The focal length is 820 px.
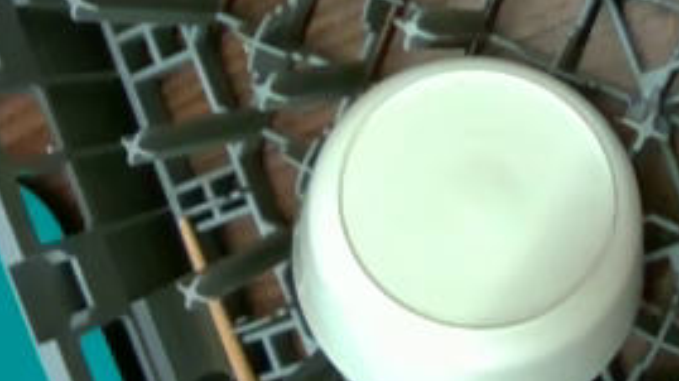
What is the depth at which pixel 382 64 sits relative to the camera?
339 mm

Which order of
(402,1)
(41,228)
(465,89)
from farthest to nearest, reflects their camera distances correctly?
1. (41,228)
2. (402,1)
3. (465,89)

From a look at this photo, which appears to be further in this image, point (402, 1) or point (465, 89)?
point (402, 1)

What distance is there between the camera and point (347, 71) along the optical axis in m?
0.311

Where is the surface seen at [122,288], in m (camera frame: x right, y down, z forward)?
(-0.082, 0.037, 0.336)

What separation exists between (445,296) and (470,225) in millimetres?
22

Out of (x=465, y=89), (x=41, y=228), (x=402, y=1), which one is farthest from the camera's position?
(x=41, y=228)

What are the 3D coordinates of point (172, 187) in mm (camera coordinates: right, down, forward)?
(-70, -2, 370)

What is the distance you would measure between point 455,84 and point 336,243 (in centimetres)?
6.1

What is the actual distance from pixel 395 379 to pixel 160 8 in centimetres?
16.7

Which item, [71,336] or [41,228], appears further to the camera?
[41,228]

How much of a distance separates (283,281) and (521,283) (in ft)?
0.502

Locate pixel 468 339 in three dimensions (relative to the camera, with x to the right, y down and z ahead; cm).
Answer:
(3.5, 4.0, 22.3)

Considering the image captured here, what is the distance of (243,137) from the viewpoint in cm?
33.7

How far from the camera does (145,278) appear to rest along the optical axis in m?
0.349

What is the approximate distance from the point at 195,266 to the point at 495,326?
18.1cm

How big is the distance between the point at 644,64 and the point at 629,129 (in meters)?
0.025

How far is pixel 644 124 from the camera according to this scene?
27.9 centimetres

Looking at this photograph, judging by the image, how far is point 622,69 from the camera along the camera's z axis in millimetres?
297

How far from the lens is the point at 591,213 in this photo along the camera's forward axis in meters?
0.230

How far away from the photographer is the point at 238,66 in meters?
0.364

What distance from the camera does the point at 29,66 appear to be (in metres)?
0.331
